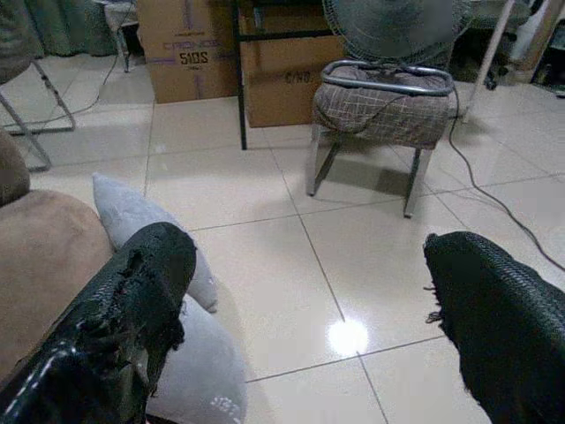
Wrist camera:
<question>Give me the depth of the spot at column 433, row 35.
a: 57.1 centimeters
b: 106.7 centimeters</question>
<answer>b</answer>
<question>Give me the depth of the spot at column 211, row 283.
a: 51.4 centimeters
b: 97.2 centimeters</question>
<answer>b</answer>
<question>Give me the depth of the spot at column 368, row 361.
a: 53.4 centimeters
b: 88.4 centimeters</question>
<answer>b</answer>
